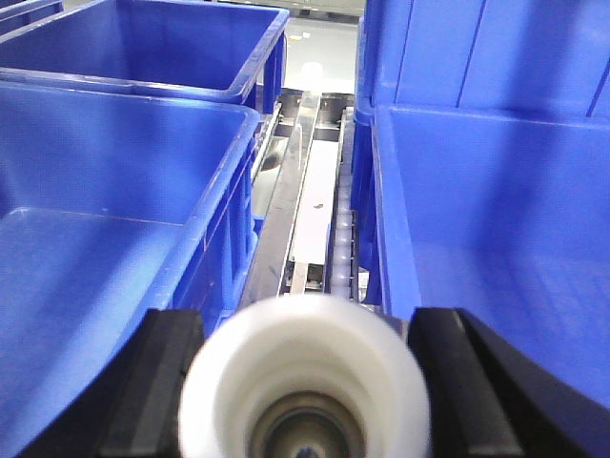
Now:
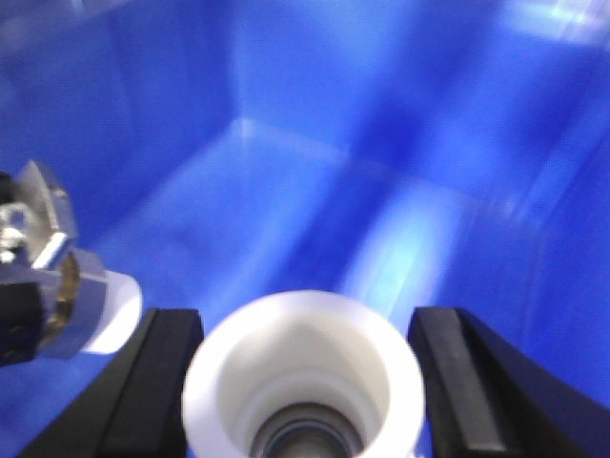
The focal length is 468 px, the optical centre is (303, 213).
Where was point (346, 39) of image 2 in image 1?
[75, 133]
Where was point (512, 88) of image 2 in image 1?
[186, 146]
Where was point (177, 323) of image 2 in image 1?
on the gripper
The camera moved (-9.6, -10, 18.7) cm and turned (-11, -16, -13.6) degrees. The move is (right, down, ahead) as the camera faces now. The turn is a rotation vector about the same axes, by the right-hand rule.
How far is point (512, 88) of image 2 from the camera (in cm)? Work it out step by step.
Same point in image 1: (186, 146)
Lens distortion: small
Corrected for the turn = (186, 146) rotated by (11, 16, 13.6) degrees = (346, 43)
Parallax in x = 346 - 512 = -166 px
Pixels from centre = 346 - 303 = 43 px
Depth = (focal length * move right - pixels from centre * move ahead) / parallax = (468 * (-9.6) - 43 * 18.7) / (-166) = (-4492.8 - 804.1) / (-166) = -5296.9 / (-166) = 31.9 cm
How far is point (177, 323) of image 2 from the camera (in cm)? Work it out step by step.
Same point in image 1: it moves with the camera, so can't triangulate
Depth by eye: about 10.0 cm
